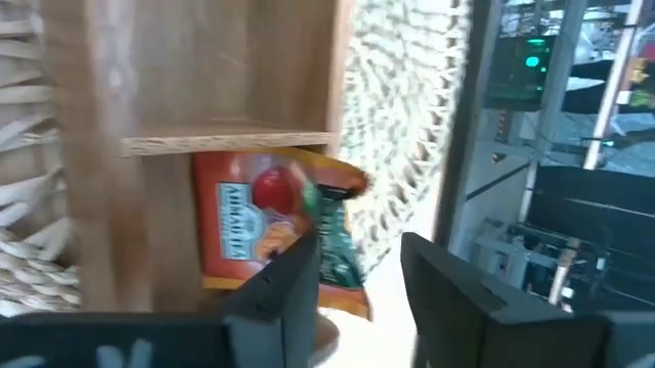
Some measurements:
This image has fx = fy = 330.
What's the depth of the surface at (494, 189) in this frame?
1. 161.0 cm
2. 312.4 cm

2

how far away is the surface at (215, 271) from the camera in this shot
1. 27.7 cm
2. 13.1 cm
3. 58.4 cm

2

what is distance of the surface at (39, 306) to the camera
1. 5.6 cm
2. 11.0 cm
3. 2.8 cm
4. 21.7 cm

2

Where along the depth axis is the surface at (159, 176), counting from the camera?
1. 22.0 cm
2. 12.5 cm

2

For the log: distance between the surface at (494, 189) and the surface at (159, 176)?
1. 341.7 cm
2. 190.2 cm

1

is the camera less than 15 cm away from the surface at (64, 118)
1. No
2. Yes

2

